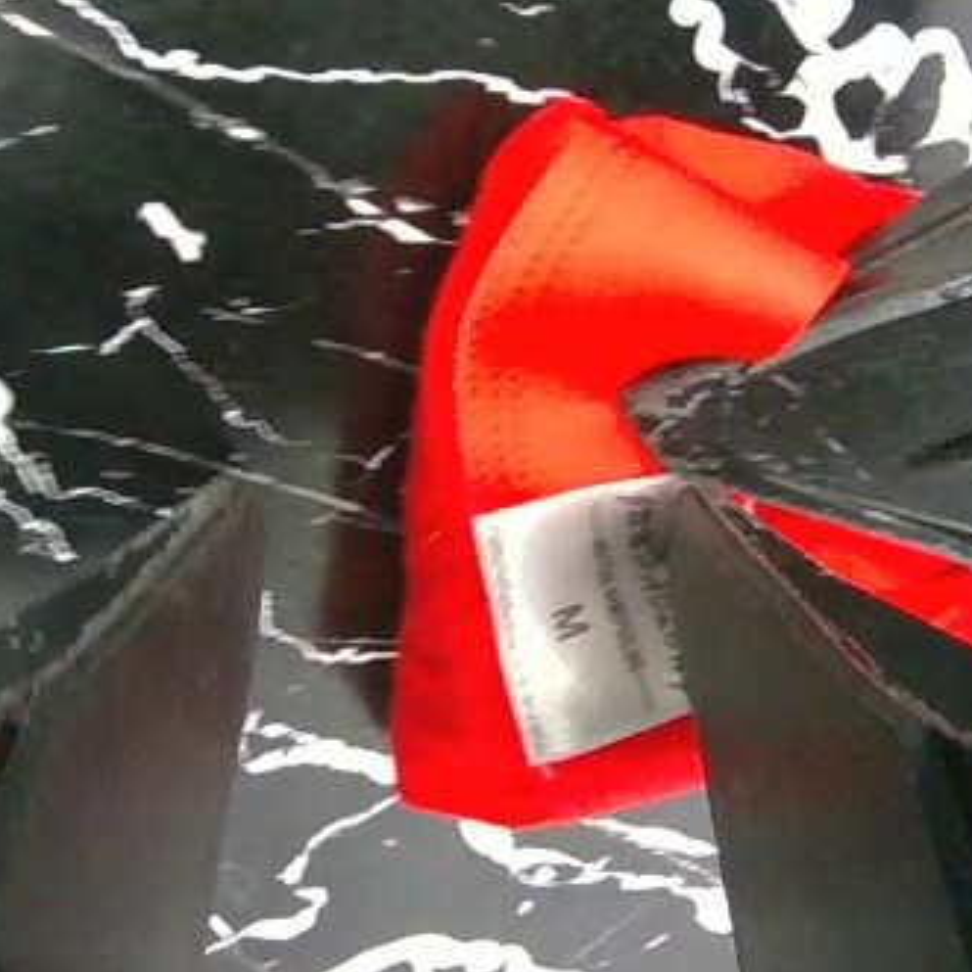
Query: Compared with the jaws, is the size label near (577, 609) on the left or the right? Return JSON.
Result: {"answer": "right"}
